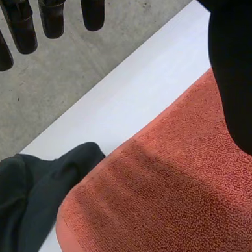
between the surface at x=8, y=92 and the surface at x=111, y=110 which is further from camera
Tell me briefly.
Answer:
The surface at x=8, y=92 is farther.
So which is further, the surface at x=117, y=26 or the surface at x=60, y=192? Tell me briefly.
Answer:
The more distant is the surface at x=117, y=26.
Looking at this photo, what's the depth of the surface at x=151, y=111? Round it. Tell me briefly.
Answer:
The camera is 36 cm from the surface at x=151, y=111.
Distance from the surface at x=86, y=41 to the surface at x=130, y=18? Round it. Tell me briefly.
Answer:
About 14 cm.
